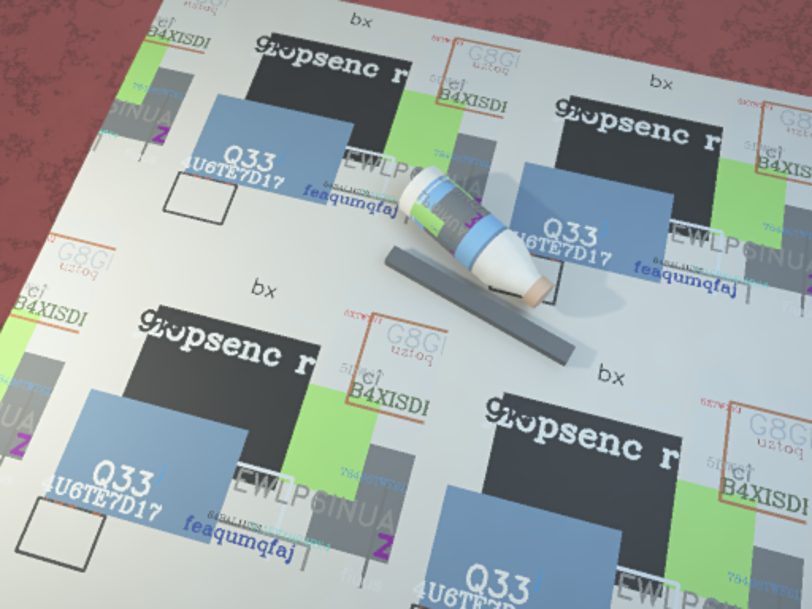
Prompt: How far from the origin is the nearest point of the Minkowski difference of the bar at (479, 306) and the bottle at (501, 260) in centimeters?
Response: 1 cm

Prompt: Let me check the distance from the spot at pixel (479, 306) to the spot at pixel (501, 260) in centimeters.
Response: 5 cm

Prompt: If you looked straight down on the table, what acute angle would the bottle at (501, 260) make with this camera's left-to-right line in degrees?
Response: 45 deg

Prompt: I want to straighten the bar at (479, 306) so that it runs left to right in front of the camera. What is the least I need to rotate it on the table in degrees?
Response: 32 deg

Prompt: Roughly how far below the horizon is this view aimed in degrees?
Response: 69 deg

